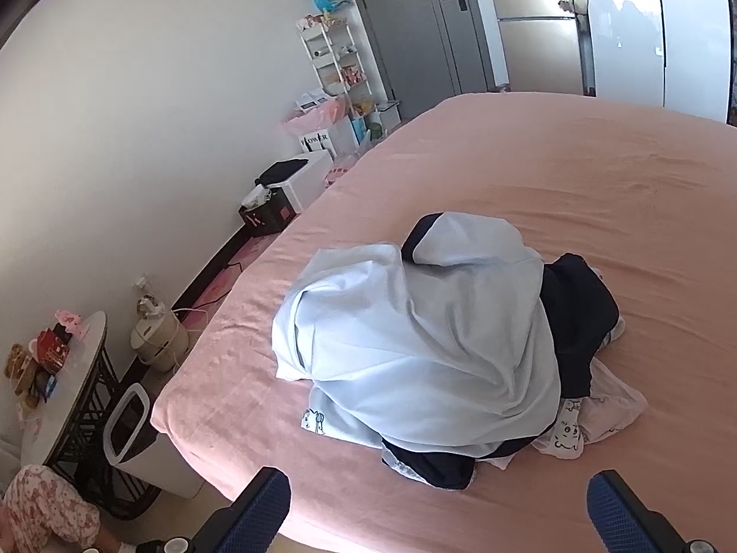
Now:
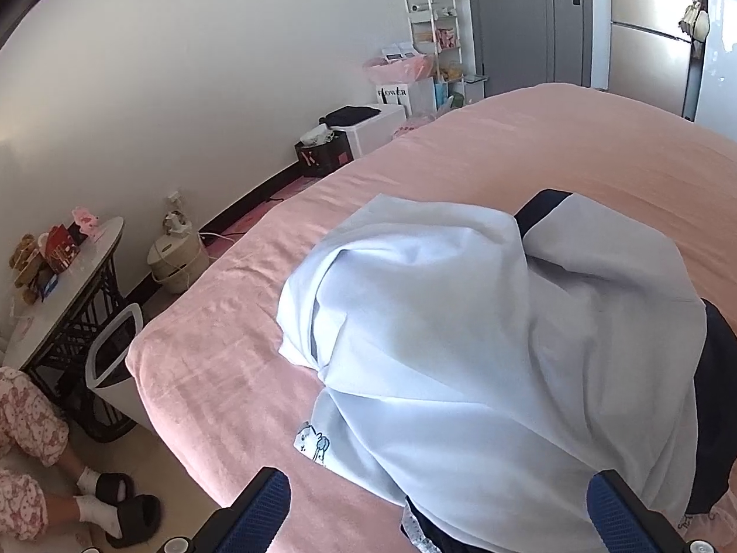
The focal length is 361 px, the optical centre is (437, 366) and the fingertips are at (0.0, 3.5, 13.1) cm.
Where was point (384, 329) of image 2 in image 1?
[337, 328]
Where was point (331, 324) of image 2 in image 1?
[307, 337]
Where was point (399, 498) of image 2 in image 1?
[376, 441]
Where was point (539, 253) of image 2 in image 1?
[423, 261]
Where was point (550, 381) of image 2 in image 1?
[429, 331]
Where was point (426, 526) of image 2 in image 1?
[395, 452]
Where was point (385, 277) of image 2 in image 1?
[330, 300]
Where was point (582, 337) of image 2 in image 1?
[445, 303]
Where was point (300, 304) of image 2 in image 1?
[286, 332]
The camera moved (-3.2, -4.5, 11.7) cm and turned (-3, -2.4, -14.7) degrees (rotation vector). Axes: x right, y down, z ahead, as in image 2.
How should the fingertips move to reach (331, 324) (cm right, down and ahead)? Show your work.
Match in image 1: (307, 337)
Lens distortion: too large to triangulate
Depth by eye ≈ 17.1 cm
Right of the camera ≈ -5.2 cm
Down from the camera ≈ -2.0 cm
Offset = (right, down, depth) - fingertips = (-5.2, -2.0, 17.1) - (0.0, 3.5, 13.1) = (-5.2, -5.5, 4.0) cm
If I closed now, would that point be between the fingertips? no
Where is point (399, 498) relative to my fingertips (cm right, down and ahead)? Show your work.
Match in image 1: (376, 441)
Lens distortion: small
Without the rotation = (376, 441) rotated by (3, 2.4, 14.7) degrees = (377, 406)
Parallax in y = 406 - 498 = -92 px
Pixels from centre = 406 - 366 = 40 px
Depth = (focal length × move down - pixels from centre × move ahead) / parallax = (361 × (-4.5) - 40 × 11.7) / (-92) = (-1624.5 - 468) / (-92) = -2092.5 / (-92) = 22.7 cm
Right of the camera ≈ -2.5 cm
Down from the camera ≈ 8.8 cm
Offset = (right, down, depth) - fingertips = (-2.5, 8.8, 22.7) - (0.0, 3.5, 13.1) = (-2.5, 5.3, 9.6) cm
If I closed now, would that point be between the fingertips? no
